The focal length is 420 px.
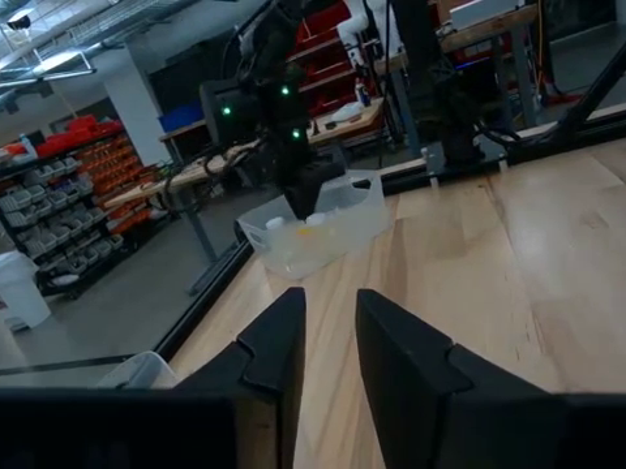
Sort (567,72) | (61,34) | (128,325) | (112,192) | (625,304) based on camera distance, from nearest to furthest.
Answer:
(625,304) → (128,325) → (567,72) → (112,192) → (61,34)

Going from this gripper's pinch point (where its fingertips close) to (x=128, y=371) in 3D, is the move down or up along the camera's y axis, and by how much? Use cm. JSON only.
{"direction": "down", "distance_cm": 9.4}

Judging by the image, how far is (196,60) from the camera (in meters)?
5.088

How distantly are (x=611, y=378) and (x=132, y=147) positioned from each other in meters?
5.580

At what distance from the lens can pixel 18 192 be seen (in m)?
3.597

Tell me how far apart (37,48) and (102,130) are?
147.0 cm

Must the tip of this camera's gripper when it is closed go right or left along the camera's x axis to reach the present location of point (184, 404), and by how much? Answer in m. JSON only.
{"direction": "left", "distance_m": 0.017}

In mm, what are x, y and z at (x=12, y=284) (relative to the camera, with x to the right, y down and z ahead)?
(-2358, 394, 3200)

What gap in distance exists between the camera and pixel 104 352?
2521 millimetres

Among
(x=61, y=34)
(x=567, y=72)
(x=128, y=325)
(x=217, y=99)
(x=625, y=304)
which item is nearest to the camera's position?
(x=625, y=304)

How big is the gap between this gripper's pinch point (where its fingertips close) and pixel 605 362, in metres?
0.272

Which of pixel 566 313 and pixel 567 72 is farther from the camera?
pixel 567 72

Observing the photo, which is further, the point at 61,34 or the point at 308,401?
the point at 61,34

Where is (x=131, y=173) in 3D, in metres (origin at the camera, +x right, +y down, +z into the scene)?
(-2.166, -0.721, 4.943)

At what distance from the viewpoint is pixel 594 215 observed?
0.464 metres

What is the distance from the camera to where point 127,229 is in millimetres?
4482

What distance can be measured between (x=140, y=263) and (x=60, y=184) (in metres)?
1.117

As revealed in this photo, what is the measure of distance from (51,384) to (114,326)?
54.5 cm

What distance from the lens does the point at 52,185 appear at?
155.31 inches

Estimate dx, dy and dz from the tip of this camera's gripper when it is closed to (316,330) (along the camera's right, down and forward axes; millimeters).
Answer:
(-3, 81, 335)

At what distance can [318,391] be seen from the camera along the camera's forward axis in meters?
0.358

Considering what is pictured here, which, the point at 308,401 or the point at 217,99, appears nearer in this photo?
the point at 308,401

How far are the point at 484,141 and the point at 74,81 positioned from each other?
5.921m

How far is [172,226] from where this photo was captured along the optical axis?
16.037 ft

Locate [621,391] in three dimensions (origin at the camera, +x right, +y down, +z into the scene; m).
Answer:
(0.193, 0.099, 0.267)

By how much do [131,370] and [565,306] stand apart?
363mm

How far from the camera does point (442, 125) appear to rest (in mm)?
686
